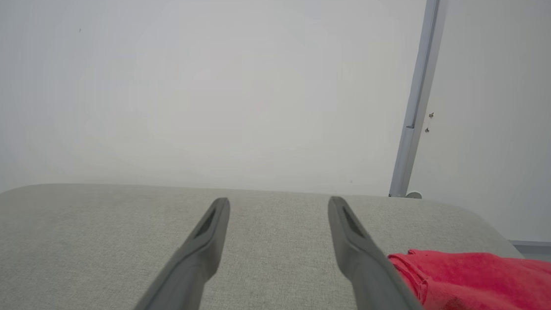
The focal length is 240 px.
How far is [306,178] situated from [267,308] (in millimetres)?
427

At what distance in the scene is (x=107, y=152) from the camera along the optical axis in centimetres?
64.5

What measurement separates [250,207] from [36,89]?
63.4 cm

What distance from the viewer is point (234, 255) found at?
12.57 inches

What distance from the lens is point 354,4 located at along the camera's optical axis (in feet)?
1.64

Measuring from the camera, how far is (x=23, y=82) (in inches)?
22.72

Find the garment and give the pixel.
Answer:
(490, 281)

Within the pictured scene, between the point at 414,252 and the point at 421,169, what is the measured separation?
406 millimetres

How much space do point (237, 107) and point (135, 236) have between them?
35.4cm

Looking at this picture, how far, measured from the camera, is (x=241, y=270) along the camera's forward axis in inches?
11.63

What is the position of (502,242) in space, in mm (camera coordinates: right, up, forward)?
(335, -129, 344)

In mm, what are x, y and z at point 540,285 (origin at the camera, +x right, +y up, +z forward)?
(255, -125, 216)

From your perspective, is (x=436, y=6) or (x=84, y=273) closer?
(x=84, y=273)

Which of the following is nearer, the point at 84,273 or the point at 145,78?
the point at 84,273

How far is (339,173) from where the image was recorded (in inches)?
25.34

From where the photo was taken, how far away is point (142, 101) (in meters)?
0.59

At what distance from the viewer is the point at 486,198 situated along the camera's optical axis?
64.5 cm

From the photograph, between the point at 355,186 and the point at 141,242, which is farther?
the point at 355,186
